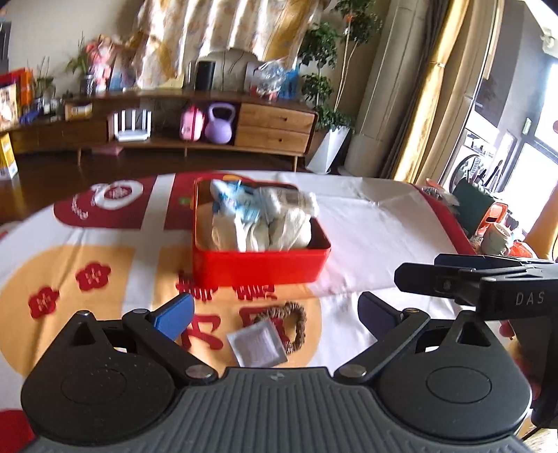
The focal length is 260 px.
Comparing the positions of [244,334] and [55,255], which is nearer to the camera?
[244,334]

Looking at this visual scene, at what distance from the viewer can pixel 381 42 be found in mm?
1396

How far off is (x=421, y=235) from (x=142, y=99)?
5.717 ft

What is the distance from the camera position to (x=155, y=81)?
4.573 ft

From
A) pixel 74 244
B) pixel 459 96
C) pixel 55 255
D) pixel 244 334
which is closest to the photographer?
pixel 244 334

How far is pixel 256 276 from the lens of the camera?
1.097ft

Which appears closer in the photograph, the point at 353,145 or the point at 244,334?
the point at 244,334

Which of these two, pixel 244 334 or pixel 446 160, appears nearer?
pixel 244 334

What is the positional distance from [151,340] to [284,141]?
1.736 metres

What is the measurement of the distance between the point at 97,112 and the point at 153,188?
1400mm

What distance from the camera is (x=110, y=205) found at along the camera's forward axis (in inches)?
16.04

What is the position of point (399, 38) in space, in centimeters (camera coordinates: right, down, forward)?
(85.3, -133.4, 128.0)

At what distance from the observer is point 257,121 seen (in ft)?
5.076

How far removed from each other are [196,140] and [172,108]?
0.375m

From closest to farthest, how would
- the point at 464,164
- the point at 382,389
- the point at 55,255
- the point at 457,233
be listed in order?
the point at 382,389
the point at 55,255
the point at 457,233
the point at 464,164

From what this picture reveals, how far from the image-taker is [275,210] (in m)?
0.364

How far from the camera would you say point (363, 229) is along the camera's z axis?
0.523m

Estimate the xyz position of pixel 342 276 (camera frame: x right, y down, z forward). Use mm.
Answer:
(104, 70, 397)

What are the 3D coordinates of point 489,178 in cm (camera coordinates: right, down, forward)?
(217.3, -54.0, 195.8)

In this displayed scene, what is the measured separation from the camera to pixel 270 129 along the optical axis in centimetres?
160.1

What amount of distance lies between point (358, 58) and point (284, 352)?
198.0cm

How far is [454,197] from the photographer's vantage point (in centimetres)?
63.6

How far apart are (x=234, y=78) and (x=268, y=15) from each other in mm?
543
